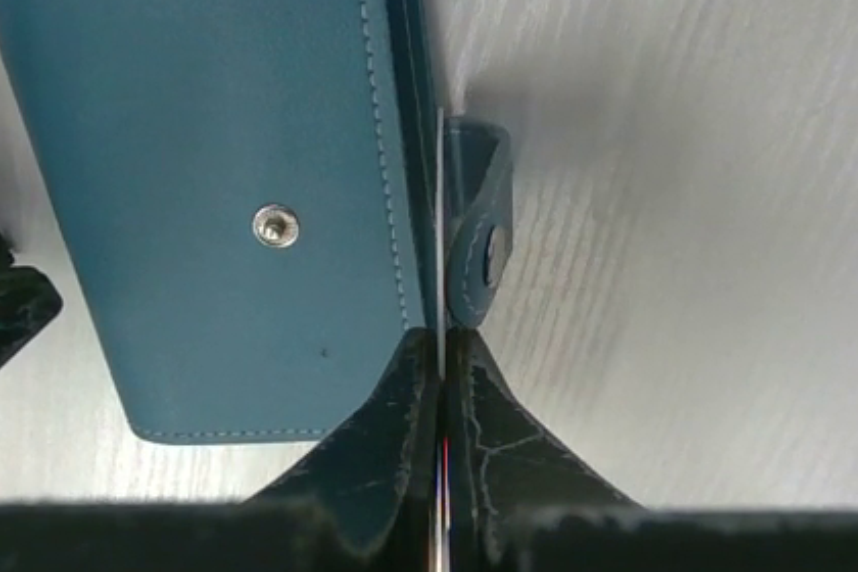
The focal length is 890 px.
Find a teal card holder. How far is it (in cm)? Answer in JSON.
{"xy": [217, 45], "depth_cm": 15.0}
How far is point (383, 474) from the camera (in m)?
0.085
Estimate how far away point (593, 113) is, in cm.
16.8
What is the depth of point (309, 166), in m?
0.157
